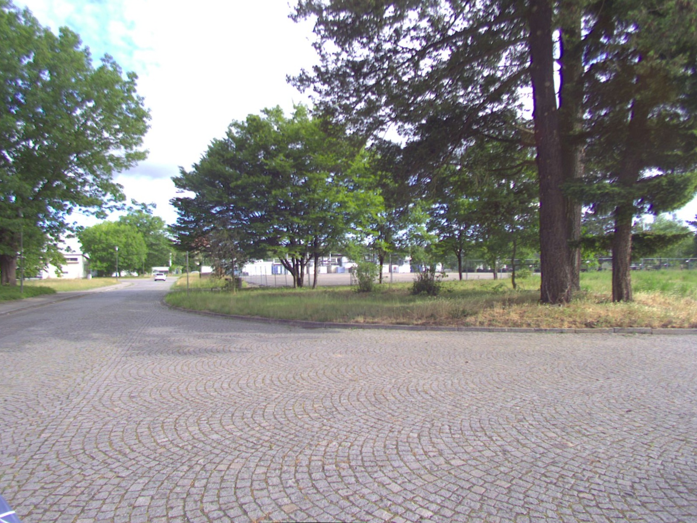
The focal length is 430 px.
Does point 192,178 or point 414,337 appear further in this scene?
point 192,178

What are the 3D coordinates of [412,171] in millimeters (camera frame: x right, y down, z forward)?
(2110, -2920, 14652)

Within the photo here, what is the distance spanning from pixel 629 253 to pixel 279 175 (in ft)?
65.2

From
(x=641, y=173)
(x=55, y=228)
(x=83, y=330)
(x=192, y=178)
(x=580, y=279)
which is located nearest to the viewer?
(x=83, y=330)

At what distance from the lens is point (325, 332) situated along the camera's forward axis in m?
12.2

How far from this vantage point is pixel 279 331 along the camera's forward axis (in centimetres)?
1206

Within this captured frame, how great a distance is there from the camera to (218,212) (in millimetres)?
28602

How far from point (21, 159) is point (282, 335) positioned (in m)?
24.6

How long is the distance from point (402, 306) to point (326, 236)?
12.5 m

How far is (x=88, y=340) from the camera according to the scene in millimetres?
9859

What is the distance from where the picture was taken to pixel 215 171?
79.4 ft

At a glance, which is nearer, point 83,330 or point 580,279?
point 83,330

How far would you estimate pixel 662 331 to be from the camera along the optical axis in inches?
431

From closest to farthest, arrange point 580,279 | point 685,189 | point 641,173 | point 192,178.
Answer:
point 685,189
point 641,173
point 580,279
point 192,178

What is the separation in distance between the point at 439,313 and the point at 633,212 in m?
5.47

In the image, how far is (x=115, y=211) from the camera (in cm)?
3027

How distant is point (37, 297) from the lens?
26.6 metres

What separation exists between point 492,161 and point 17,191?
2349 centimetres

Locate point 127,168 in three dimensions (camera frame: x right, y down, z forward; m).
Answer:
(-16.37, -6.67, 30.98)

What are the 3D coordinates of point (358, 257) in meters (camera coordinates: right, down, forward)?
(0.61, -0.25, 28.48)

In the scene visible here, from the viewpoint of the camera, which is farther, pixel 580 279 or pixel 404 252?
pixel 404 252

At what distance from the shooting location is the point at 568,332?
11100 millimetres

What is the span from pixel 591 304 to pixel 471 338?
4.32 meters
